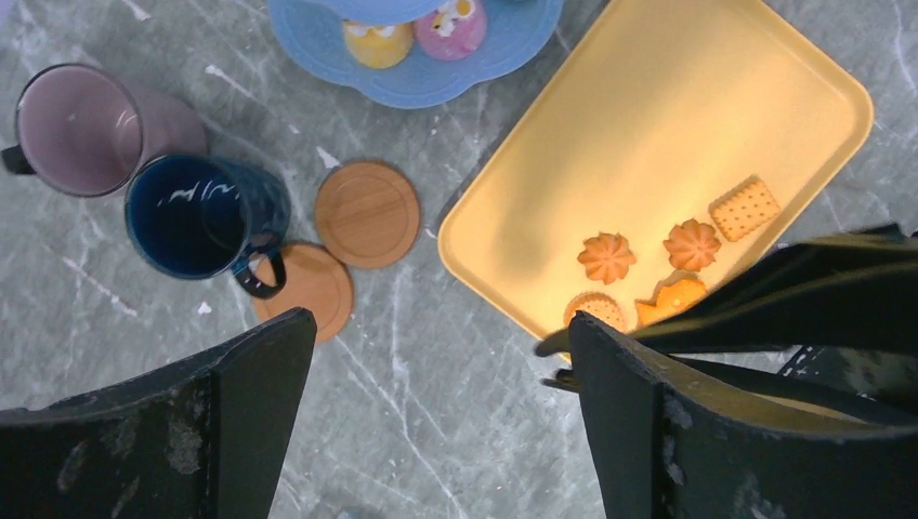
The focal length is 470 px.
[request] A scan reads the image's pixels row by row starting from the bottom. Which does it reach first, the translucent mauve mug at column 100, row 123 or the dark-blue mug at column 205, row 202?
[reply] the dark-blue mug
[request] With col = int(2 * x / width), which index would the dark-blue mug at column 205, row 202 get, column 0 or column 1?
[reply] column 0
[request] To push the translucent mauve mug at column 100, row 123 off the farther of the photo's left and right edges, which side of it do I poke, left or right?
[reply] left
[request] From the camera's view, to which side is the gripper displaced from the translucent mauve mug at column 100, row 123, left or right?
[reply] right
